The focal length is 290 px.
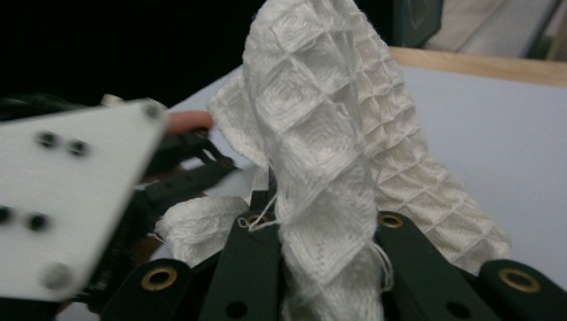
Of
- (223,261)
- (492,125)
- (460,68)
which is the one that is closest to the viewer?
(223,261)

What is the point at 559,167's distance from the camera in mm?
261

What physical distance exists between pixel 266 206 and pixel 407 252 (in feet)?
0.121

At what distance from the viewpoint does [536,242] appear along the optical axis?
21.8 centimetres

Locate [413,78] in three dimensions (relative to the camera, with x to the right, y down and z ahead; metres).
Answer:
(0.193, -0.121, 0.426)

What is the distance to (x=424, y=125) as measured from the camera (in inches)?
13.58

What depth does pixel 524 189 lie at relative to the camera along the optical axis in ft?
0.832

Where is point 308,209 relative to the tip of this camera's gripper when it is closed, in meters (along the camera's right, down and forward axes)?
(-0.003, 0.005, -0.046)

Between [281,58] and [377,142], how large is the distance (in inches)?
3.46

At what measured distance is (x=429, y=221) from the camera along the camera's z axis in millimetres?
136

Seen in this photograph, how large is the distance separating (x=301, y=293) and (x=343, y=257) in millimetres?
13

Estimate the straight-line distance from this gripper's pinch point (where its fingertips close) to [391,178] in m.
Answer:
0.055

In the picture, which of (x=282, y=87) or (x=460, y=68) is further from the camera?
(x=460, y=68)

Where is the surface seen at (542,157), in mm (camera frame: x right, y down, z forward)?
(246, -3, 274)

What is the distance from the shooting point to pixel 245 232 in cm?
7.4

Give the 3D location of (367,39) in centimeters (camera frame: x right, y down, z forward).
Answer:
(4.3, -6.2, 14.9)

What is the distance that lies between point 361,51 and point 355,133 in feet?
0.321

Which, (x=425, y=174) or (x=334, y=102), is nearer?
(x=334, y=102)

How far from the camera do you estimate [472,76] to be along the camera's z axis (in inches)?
15.67

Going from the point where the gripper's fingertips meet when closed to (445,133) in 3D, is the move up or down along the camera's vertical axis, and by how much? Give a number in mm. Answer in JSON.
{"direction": "up", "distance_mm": 37}

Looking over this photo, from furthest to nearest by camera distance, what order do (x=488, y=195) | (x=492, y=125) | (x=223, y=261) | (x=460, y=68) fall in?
1. (x=460, y=68)
2. (x=492, y=125)
3. (x=488, y=195)
4. (x=223, y=261)

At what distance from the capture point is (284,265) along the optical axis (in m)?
0.069

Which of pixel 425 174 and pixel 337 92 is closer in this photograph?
pixel 337 92

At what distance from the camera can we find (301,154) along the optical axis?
67 millimetres

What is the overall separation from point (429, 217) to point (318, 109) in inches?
3.92

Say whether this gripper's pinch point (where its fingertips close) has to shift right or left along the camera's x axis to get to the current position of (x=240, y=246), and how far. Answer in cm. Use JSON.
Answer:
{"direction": "left", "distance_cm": 1.9}

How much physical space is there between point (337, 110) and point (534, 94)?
1.318ft
